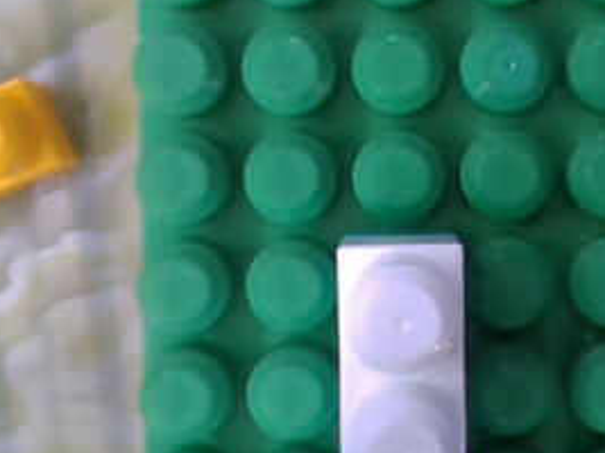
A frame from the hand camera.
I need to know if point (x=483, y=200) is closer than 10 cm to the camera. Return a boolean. false
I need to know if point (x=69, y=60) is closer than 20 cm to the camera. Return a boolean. false
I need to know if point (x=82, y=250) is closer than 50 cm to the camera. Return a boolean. true
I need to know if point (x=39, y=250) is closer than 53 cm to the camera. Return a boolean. true
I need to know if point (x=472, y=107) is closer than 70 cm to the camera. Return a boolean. true
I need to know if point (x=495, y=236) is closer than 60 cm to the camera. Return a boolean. true
